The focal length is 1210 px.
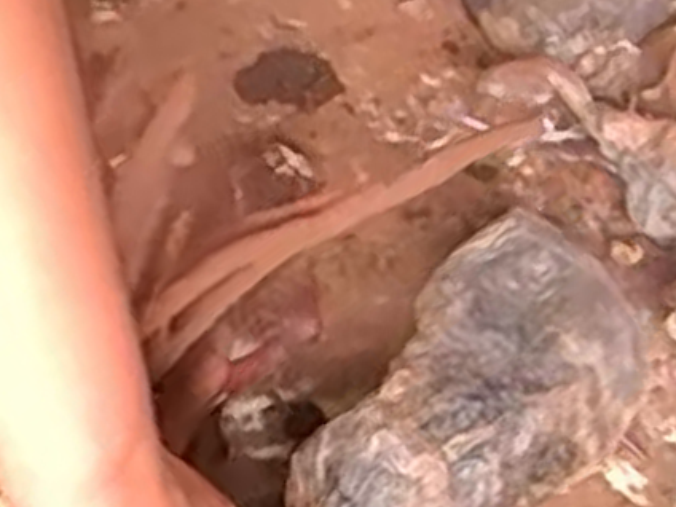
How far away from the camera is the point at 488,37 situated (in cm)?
73.7

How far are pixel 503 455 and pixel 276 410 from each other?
131 millimetres

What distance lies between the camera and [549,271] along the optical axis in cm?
52.5

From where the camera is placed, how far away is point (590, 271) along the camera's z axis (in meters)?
0.53

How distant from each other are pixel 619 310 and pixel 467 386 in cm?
9.1

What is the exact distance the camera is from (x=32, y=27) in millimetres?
284

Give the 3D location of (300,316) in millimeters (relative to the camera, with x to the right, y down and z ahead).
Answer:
(-16, 28, 552)

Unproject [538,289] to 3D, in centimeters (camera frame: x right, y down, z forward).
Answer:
(8.7, 1.5, 52.3)

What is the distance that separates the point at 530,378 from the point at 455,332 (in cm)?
3.6

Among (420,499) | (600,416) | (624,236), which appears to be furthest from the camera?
(624,236)

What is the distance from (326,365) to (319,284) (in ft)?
0.16

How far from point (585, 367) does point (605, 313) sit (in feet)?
0.10

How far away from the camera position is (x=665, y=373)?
1.971 feet

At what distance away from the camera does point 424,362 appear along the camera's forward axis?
49.3 cm

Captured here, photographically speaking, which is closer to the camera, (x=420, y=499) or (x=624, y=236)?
(x=420, y=499)

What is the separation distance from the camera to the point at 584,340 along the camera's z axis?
0.51m

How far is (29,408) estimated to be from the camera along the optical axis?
0.32 metres

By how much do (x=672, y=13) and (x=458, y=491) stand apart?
368 millimetres

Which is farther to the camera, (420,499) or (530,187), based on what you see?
(530,187)

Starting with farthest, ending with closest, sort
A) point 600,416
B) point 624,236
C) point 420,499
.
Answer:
1. point 624,236
2. point 600,416
3. point 420,499

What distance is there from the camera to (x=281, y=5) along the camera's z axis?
0.76 metres

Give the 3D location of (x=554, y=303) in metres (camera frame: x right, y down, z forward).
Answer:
(0.093, 0.021, 0.520)
